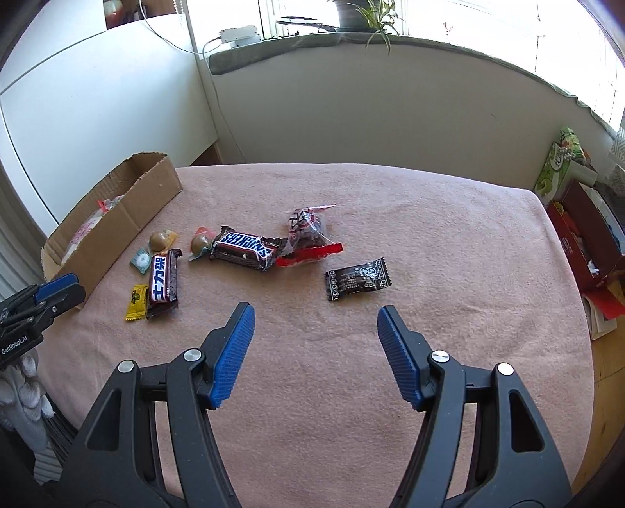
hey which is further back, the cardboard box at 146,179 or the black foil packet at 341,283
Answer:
The cardboard box is the more distant one.
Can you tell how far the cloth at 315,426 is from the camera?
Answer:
12.4 centimeters.
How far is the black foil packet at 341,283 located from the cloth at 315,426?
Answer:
They're about 11.2 centimeters apart.
